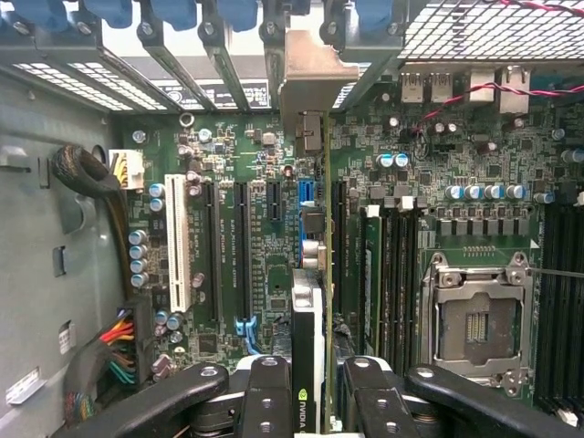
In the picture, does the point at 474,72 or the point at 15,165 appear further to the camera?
the point at 474,72

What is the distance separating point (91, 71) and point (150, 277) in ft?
0.440

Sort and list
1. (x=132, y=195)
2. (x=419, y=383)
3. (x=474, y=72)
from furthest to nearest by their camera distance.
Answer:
(x=132, y=195), (x=474, y=72), (x=419, y=383)

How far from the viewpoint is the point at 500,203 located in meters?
0.236

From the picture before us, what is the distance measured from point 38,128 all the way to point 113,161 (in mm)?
46

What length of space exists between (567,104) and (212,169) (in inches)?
9.11

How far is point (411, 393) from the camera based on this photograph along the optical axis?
0.305 ft

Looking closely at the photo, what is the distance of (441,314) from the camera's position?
23.9 cm

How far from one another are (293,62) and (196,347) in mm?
194

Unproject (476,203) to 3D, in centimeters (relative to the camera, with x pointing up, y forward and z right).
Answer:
(1.3, 23.5, 12.2)

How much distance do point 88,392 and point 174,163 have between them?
0.443 feet

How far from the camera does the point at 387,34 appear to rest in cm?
12.0

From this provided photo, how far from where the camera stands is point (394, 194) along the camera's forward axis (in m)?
0.230

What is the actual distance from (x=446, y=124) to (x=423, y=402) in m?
0.181

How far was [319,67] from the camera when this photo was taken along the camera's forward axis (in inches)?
4.67

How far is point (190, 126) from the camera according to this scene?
0.227 metres

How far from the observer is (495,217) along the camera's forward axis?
0.236 metres

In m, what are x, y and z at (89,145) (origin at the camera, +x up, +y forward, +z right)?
(0.044, 0.201, -0.113)

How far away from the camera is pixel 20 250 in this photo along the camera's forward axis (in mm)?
149

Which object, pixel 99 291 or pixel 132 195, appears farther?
pixel 132 195

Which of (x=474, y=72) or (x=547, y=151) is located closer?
(x=474, y=72)

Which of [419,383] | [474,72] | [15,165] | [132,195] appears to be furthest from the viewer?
[132,195]

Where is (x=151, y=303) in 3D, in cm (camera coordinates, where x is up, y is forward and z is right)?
(-5.2, 23.3, -9.1)
